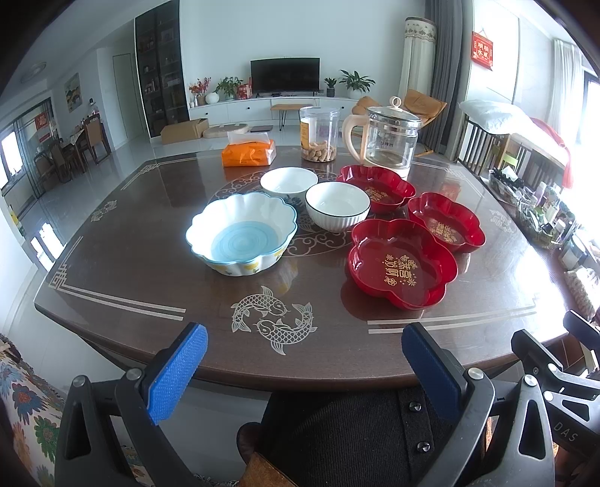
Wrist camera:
Q: Is it more than 5.3 inches from the camera to the point at [442, 290]? Yes or no?
A: yes
Q: How far off is the point at [378, 100] from the point at [442, 290]?
A: approximately 120.3 inches
Q: Can you tell how far the point at [484, 333] is from the camera?
A: approximately 10.3 inches
Q: Where along the depth axis is the point at [378, 100], counting from the camera?
A: approximately 93.5 inches
Q: Check which of the point at [278, 363] and the point at [365, 122] is farther from the camera.
A: the point at [365, 122]
Q: Tell me how far into the scene the point at [292, 446] sits, measured from the camera.
A: approximately 7.8 inches
Q: So how far is the point at [484, 333] from the point at [292, 446]?
A: approximately 12.4 inches
Q: Camera distance of the point at [314, 131]?
A: approximately 22.3 inches
